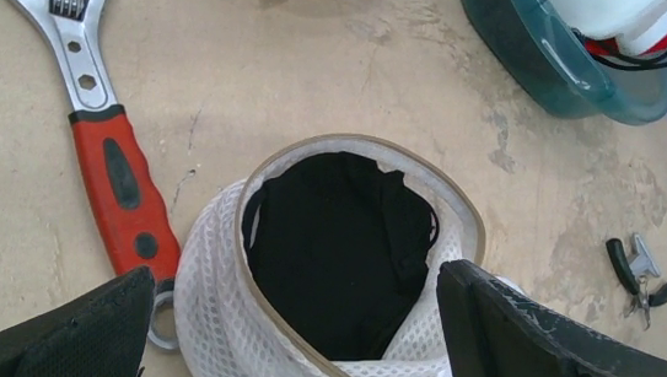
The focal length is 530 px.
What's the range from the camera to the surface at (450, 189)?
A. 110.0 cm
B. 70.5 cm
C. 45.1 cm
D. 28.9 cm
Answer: D. 28.9 cm
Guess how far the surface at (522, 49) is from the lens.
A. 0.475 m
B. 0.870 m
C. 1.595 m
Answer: A. 0.475 m
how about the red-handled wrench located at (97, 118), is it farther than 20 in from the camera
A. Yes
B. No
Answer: B. No
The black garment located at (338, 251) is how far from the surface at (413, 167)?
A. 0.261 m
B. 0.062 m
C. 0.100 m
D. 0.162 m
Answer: B. 0.062 m
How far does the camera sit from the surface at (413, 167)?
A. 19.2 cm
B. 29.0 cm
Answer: B. 29.0 cm
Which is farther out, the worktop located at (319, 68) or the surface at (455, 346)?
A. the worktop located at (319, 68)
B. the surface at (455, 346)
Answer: A. the worktop located at (319, 68)
